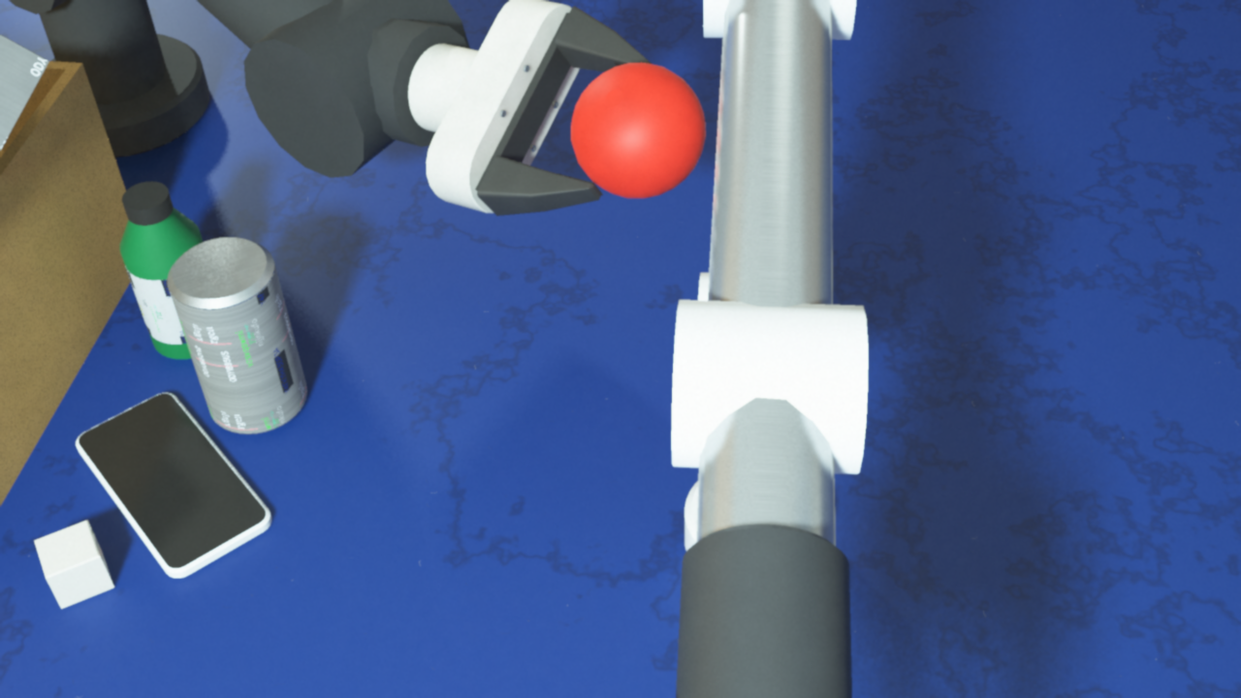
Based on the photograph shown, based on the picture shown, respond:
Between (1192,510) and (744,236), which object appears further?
(1192,510)

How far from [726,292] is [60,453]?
593mm

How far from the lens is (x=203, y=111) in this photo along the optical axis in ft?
4.030

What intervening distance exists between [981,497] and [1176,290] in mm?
254

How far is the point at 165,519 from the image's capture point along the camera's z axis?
0.913m

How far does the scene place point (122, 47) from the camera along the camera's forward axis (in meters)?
1.163

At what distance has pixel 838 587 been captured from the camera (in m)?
0.477

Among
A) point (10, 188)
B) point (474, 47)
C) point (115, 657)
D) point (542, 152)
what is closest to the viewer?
point (115, 657)

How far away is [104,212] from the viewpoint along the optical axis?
40.84 inches

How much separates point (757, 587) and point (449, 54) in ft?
1.913

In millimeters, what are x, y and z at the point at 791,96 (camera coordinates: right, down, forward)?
(70, -103, 595)

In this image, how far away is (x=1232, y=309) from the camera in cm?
102.9

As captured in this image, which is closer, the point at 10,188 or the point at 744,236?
the point at 744,236

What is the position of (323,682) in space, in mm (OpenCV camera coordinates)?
(-170, 191, 835)

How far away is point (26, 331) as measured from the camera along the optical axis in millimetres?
948

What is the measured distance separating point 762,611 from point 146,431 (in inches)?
24.41

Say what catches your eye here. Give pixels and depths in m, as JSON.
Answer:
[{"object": "phone", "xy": [173, 484], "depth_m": 0.933}, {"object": "block", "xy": [74, 564], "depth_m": 0.860}]

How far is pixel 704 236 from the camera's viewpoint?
3.620ft
